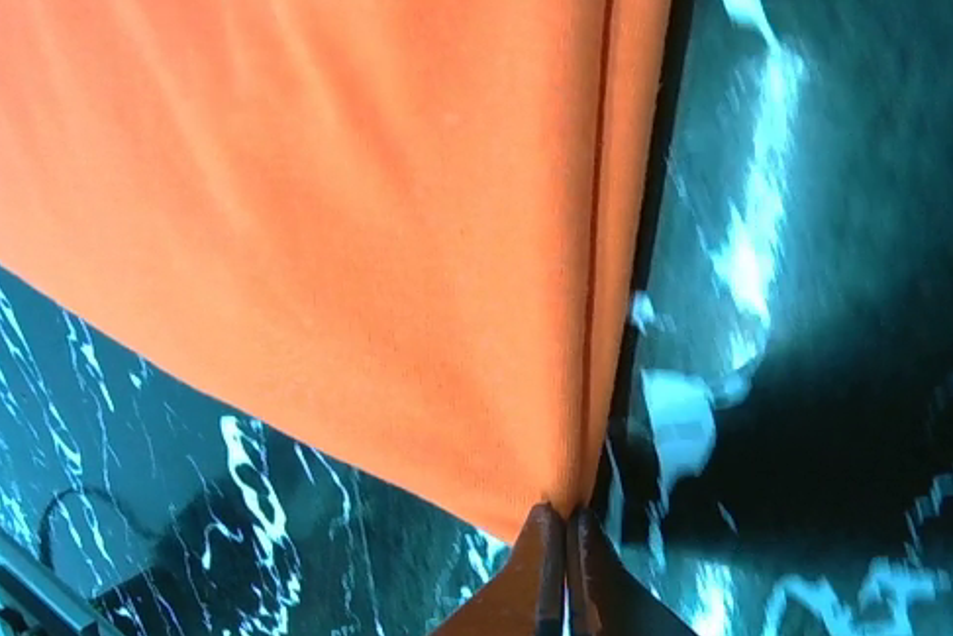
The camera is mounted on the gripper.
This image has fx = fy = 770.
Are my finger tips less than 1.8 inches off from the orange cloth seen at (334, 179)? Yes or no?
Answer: no
